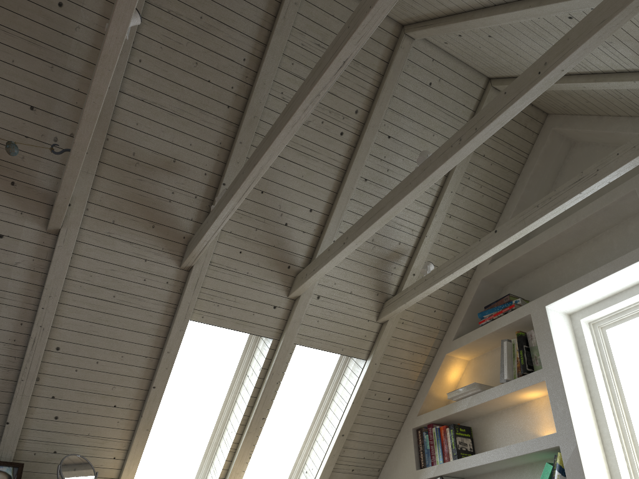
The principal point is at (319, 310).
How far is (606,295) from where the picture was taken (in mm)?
2804

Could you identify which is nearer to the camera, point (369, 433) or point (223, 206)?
point (223, 206)

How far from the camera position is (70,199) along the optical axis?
2211mm

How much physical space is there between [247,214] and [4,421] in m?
1.54

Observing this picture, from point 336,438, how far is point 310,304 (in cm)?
93

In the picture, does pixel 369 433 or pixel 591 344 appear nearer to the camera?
pixel 591 344

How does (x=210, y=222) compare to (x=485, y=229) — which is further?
(x=485, y=229)

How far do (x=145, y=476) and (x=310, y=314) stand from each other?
56.5 inches

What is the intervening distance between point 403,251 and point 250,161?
130cm

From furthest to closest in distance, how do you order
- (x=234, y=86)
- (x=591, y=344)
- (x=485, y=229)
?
(x=485, y=229)
(x=591, y=344)
(x=234, y=86)

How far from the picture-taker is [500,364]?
3.33 metres

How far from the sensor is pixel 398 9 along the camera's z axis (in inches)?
98.2

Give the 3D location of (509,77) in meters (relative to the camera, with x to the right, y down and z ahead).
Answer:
(0.97, -1.20, 2.81)

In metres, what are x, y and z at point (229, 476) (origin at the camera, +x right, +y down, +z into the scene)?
(-0.53, 0.97, 3.21)

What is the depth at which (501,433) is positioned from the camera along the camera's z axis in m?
3.20

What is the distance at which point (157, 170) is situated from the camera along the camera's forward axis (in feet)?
8.14

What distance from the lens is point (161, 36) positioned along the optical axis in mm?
2293

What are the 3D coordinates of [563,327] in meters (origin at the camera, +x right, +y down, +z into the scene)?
(1.30, 0.09, 2.91)

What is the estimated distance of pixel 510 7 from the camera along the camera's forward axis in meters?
2.01

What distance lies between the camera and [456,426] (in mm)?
3313

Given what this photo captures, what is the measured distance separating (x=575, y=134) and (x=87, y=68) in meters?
2.52

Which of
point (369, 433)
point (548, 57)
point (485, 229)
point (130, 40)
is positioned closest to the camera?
point (548, 57)

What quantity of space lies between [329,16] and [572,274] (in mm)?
1852
